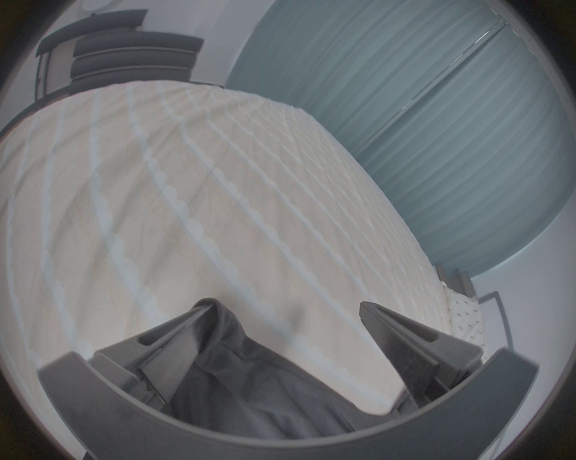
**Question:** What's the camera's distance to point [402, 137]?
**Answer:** 87.3 centimetres or so.

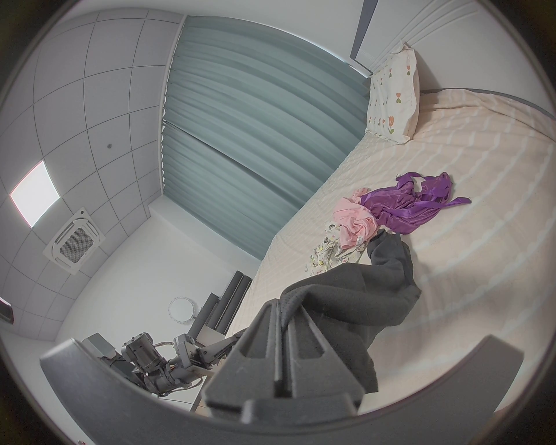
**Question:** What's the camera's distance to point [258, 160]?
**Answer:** 179.6 centimetres or so.

